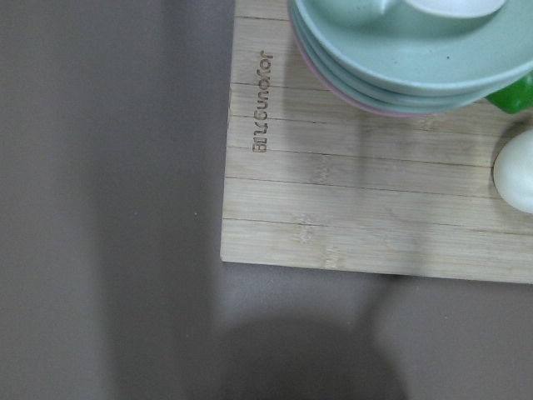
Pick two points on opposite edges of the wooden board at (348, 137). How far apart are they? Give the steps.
Physical size ≈ 19.9 cm
Edges: (228, 129), (500, 148)
Size in the image = sqrt((500 - 228)^2 + (148 - 129)^2) = 273 px
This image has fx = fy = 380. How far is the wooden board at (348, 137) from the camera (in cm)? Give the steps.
Depth = focal length * physical size / size in the image = 380 * 19.9 / 273 = 27.7 cm
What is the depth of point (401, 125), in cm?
27.9
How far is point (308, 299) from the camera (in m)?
0.31
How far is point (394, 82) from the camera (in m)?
0.16
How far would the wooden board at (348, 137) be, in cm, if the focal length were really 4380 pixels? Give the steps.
Depth = focal length * physical size / size in the image = 4380 * 19.9 / 273 = 319.3 cm
